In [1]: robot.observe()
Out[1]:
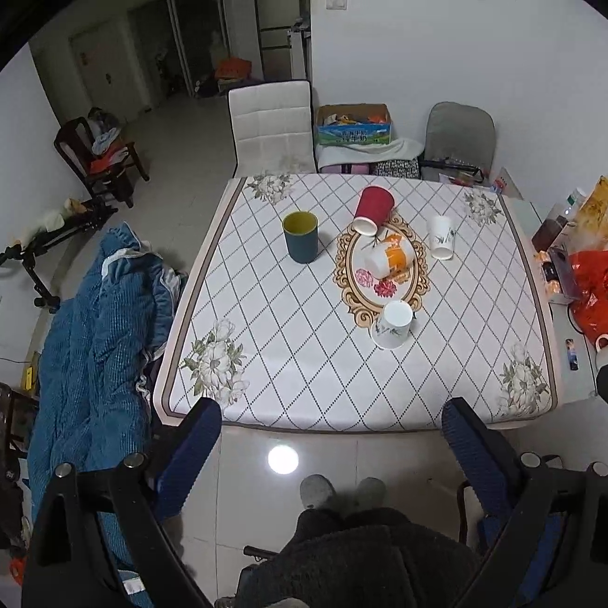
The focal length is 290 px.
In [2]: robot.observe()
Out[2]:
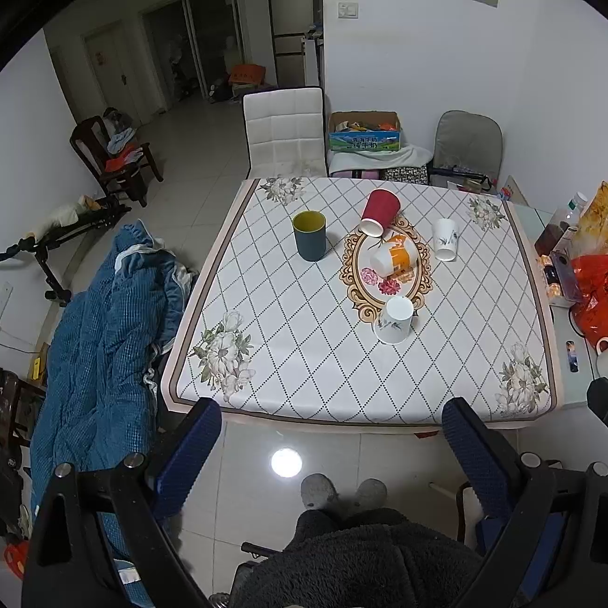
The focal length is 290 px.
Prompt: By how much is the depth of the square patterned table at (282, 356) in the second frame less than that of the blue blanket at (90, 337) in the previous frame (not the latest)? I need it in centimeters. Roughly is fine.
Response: 31 centimetres

